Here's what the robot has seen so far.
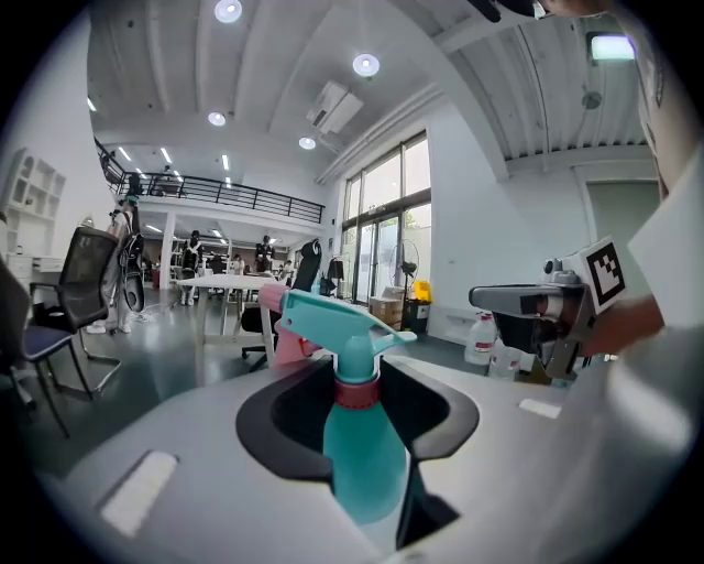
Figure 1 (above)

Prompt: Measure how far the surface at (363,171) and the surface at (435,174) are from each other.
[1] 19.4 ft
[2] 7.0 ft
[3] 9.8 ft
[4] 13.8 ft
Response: [3]

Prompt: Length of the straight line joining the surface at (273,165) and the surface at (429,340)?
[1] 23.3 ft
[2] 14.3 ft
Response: [1]

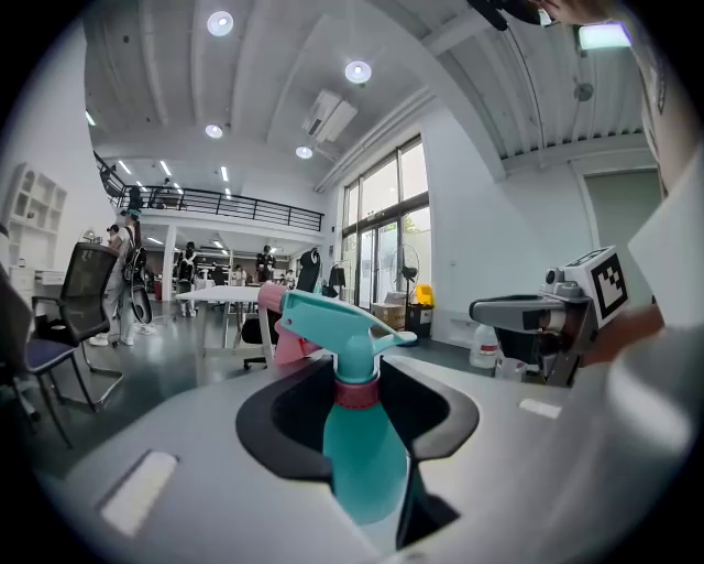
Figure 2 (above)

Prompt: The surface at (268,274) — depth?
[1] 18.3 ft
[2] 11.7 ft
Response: [2]

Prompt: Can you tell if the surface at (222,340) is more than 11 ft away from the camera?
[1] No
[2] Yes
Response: [1]

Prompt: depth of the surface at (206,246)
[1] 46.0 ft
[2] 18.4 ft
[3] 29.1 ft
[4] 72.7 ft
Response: [2]

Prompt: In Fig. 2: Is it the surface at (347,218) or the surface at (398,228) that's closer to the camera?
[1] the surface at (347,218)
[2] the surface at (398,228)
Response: [2]

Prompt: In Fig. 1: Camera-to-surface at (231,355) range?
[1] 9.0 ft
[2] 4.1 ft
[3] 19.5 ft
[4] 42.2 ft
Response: [2]

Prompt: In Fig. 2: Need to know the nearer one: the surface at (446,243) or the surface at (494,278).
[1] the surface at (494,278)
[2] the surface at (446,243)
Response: [1]

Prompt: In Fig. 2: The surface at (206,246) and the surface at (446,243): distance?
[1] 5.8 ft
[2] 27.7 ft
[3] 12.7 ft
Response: [2]

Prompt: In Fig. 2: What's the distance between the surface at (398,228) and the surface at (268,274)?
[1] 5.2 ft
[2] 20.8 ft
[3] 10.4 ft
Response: [3]

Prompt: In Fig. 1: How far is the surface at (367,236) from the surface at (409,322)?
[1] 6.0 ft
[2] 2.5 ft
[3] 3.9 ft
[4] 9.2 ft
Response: [4]

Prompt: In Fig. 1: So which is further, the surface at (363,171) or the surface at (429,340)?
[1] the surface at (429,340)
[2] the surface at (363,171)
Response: [2]

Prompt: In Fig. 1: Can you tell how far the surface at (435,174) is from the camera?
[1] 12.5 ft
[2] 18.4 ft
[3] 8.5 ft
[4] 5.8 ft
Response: [3]

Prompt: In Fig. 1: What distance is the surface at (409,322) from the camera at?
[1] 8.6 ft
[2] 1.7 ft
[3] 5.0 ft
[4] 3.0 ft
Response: [1]

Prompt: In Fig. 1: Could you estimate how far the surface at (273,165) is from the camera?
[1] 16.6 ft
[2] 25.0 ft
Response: [1]

